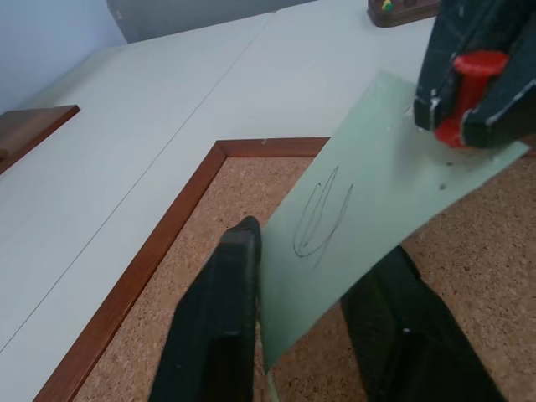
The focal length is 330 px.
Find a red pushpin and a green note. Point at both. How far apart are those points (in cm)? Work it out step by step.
Red pushpin: pixel (479, 66), depth ≈ 5.0 cm
Green note: pixel (382, 176), depth ≈ 6.8 cm
Difference across the image ≈ 1.8 cm
Depth difference = 6.8 − 5.0 = 1.8 cm
Straight-line distance = √(difference across the image² + depth difference²) = √(1.8² + 1.8²) = 2.5 cm
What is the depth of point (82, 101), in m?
0.502
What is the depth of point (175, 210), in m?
0.208
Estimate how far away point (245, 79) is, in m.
0.371
